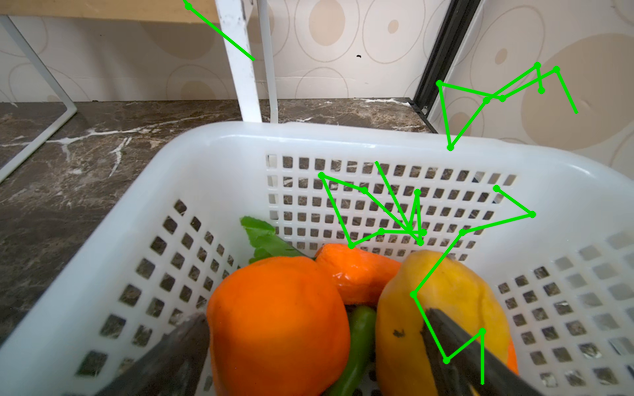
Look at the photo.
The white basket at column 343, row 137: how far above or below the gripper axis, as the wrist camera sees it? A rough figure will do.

2in up

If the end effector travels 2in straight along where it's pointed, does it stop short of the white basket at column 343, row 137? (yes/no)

yes

